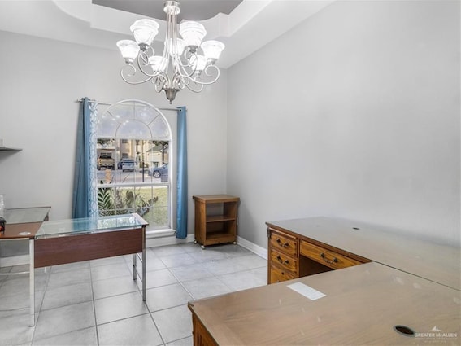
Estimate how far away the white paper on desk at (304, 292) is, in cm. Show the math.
Endpoints: (291, 283), (320, 298)
Actual size ≈ 15.4 cm
Size in the image = √((320 - 291)² + (298 - 283)²) = 33 px
Focal length ≈ 270 px
Distance from the camera = focal length × actual size / size in the image = 270 × 15.4 / 33 = 126.0 cm
